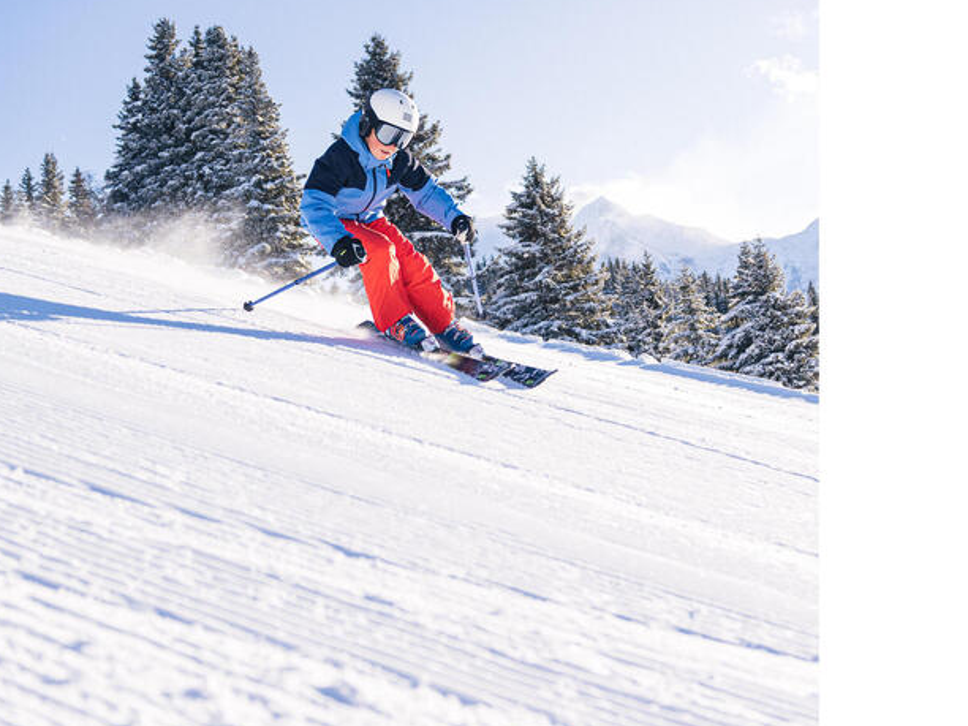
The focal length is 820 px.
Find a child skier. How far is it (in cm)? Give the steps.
Position in the image: (377, 238)
Edge pixels: (355, 114), (424, 348)
Apparent size = sqrt((424 - 355)^2 + (348 - 114)^2) = 244 px
True size: about 139.2 cm
Distance from the camera = focal length * true size / apparent size = 820 * 139.2 / 244 = 467.8 cm
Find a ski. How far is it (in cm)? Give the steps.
Position in the image: (473, 363)
Edge pixels: (358, 328), (543, 381)
Apparent size = sqrt((543 - 358)^2 + (381 - 328)^2) = 192 px
True size: about 91.8 cm
Distance from the camera = focal length * true size / apparent size = 820 * 91.8 / 192 = 392.1 cm
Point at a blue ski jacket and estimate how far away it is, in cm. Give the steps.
Position in the image: (366, 187)
Edge pixels: (304, 190), (438, 185)
Apparent size = sqrt((438 - 304)^2 + (190 - 185)^2) = 134 px
True size: about 77.8 cm
Distance from the camera = focal length * true size / apparent size = 820 * 77.8 / 134 = 476.1 cm
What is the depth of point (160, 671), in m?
1.683
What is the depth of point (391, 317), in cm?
444.8
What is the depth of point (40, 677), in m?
1.659
